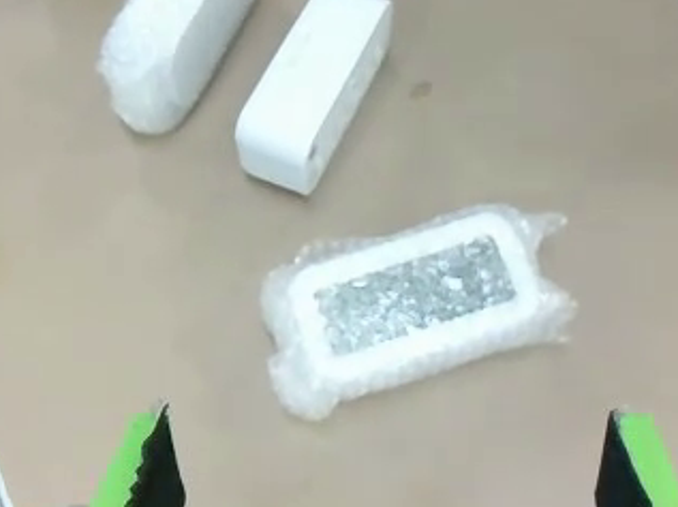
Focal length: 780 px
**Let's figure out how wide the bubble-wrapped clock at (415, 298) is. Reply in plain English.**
The bubble-wrapped clock at (415, 298) has a width of 8.1 cm.

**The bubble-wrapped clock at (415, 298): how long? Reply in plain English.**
Tip to tip, the bubble-wrapped clock at (415, 298) measures about 15.4 cm.

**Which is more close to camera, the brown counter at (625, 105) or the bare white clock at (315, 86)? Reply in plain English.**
Comparing how far the brown counter at (625, 105) and the bare white clock at (315, 86) are from the camera, the nearer is the bare white clock.

